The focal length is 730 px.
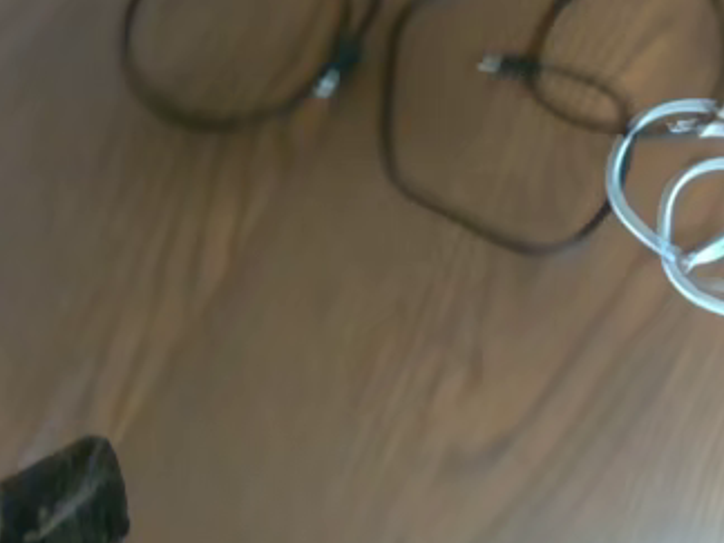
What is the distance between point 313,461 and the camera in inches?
17.81

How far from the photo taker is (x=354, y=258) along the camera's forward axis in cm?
47.2

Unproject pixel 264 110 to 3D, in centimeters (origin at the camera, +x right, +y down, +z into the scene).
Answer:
(-6.4, -11.0, 50.9)

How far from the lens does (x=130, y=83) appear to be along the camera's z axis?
53.7cm

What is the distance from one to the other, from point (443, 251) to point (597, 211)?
3.97 inches

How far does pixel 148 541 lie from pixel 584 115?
1.243 ft

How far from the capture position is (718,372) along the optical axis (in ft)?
1.328

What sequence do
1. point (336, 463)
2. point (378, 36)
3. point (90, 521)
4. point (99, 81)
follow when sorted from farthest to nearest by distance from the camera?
point (99, 81)
point (378, 36)
point (336, 463)
point (90, 521)

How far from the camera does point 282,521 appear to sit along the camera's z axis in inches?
17.70

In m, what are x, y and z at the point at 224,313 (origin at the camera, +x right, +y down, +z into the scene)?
(-0.085, 0.027, 0.485)

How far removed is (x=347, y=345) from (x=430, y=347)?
0.052 m

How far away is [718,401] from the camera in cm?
40.2

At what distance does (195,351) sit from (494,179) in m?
0.220

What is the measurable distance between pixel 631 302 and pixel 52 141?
41.0cm

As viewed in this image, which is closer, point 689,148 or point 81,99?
point 689,148

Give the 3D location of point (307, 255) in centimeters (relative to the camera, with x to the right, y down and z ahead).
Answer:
(-3.3, -1.0, 48.0)

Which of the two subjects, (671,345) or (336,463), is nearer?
(671,345)

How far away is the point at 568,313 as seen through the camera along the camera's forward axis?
433 millimetres

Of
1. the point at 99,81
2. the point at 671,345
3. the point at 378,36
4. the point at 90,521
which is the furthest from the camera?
the point at 99,81

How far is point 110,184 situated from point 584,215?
1.051 ft

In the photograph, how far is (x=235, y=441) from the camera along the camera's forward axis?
466mm

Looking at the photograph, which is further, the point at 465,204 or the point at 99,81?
the point at 99,81

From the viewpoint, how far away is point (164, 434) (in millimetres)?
478
